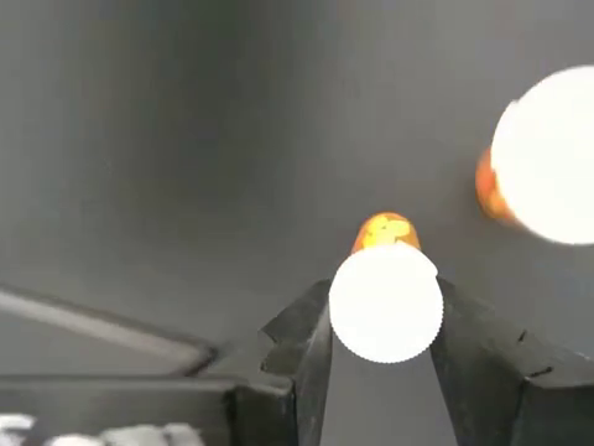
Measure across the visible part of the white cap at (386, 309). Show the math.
Real size ≈ 2.7 cm
Endpoints: (376, 245), (395, 361)
Apparent size = √((395 - 376)² + (361 - 245)²) = 118 px
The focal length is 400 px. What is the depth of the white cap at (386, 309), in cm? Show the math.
Depth = focal length · real size / apparent size = 400 · 2.7 / 118 = 9.2 cm
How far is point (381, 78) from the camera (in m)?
0.183
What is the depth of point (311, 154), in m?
0.190
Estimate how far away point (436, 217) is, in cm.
18.0
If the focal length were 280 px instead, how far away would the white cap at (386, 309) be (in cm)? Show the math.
Depth = focal length · real size / apparent size = 280 · 2.7 / 118 = 6.4 cm
